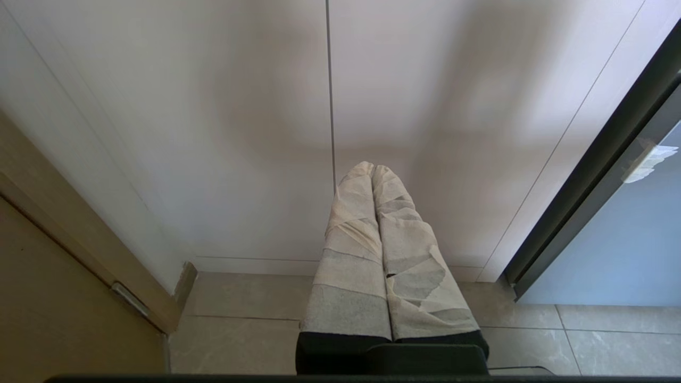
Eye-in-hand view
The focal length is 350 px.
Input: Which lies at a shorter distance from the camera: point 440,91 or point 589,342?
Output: point 440,91
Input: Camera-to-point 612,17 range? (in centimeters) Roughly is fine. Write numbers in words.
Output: fifty-two centimetres
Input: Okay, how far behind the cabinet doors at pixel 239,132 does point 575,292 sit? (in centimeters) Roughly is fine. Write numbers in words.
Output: thirty-three centimetres
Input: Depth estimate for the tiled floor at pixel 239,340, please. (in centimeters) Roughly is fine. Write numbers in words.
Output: one hundred five centimetres
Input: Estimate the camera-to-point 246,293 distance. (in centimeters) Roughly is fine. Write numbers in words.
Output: one hundred fourteen centimetres
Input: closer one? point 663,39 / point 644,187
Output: point 663,39
